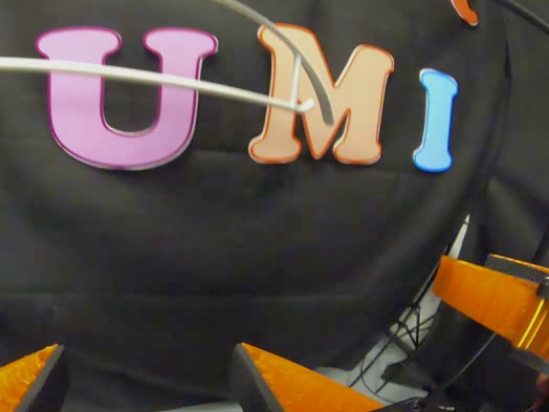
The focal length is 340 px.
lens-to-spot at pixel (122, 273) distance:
59.9 centimetres
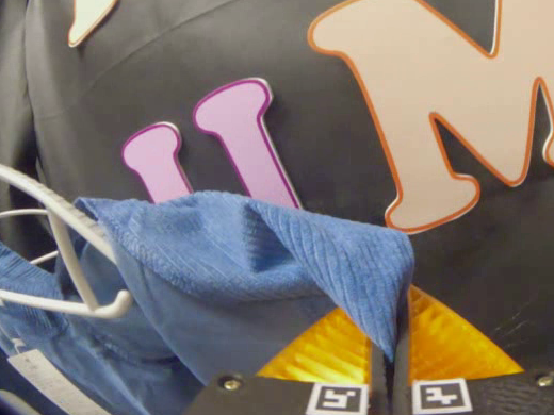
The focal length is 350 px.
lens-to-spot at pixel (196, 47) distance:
41.4 centimetres
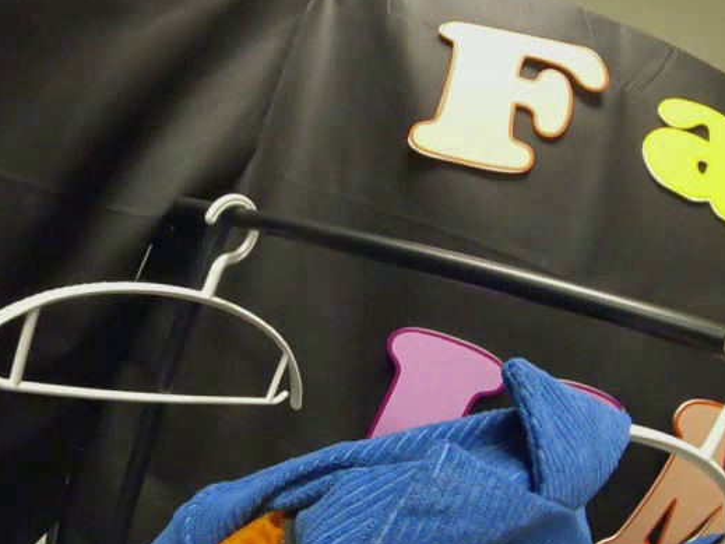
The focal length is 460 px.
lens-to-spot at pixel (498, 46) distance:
62.5 centimetres
